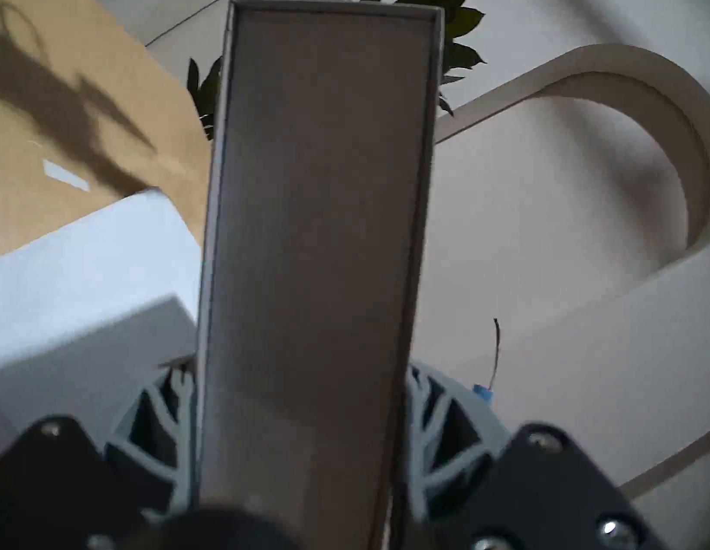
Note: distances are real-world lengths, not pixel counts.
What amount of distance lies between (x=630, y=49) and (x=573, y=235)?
70.2 centimetres

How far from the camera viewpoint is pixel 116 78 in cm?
43.7

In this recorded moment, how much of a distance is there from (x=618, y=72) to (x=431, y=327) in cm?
122.1

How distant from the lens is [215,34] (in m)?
1.90

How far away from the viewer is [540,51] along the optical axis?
4.691 ft

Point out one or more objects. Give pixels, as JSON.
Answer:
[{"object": "white book", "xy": [61, 289]}]

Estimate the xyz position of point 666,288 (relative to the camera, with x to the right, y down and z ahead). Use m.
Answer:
(0.954, 0.052, 1.268)

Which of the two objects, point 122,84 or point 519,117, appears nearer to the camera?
point 122,84

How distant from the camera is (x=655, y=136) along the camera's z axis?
1510 millimetres

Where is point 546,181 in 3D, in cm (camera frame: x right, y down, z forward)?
(70.9, -33.3, 155.7)

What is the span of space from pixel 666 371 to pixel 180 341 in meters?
1.46

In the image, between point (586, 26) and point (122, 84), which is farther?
point (586, 26)

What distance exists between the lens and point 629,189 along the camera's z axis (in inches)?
59.07

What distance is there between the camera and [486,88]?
4.737 feet

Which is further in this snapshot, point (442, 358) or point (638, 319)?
point (442, 358)

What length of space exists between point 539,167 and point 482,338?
66.4 centimetres

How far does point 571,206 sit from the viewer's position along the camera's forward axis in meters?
1.53

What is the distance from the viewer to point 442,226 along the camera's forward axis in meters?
1.60
